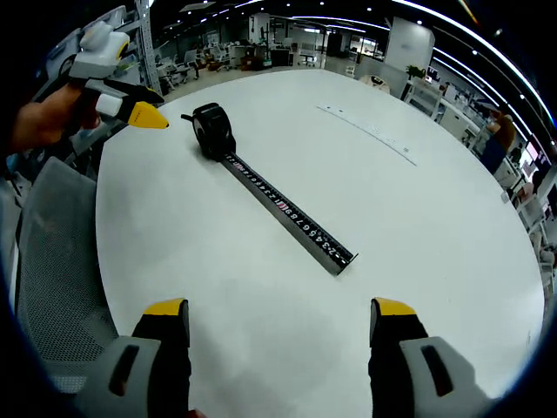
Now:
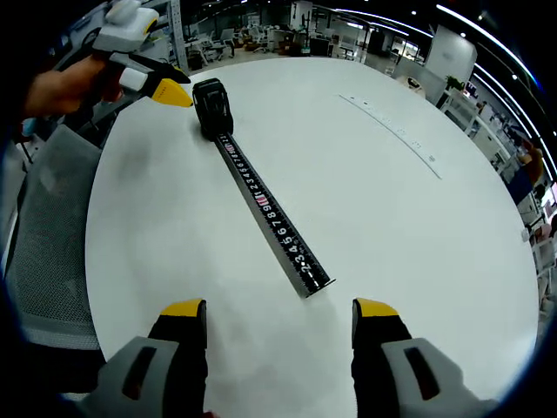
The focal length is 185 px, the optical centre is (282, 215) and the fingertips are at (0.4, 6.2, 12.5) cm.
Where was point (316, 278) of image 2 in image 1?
[342, 256]
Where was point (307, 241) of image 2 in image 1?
[328, 231]
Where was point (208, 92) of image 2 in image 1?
[212, 117]
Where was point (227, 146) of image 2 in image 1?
[236, 165]
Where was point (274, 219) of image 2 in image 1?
[297, 219]
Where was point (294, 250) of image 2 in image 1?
[320, 240]
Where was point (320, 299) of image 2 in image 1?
[348, 273]
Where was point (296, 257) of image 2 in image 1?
[322, 244]
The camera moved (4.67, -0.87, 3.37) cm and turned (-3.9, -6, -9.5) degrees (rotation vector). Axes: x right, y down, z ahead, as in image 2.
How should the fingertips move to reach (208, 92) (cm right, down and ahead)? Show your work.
Same point in image 1: (212, 117)
Lens distortion: too large to triangulate
Estimated depth ≈ 19.6 cm
Right of the camera ≈ -10.0 cm
Down from the camera ≈ -16.7 cm
From the fingertips = (right, down, depth) - fingertips = (-10.0, -16.7, 19.6) - (0.4, 6.2, 12.5) = (-10.4, -22.9, 7.1) cm
Between the fingers? no
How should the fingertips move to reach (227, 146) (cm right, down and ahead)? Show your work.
Same point in image 1: (236, 165)
Lens distortion: too large to triangulate
Estimated depth ≈ 22.9 cm
Right of the camera ≈ -7.4 cm
Down from the camera ≈ -9.2 cm
From the fingertips = (right, down, depth) - fingertips = (-7.4, -9.2, 22.9) - (0.4, 6.2, 12.5) = (-7.8, -15.4, 10.4) cm
Between the fingers? no
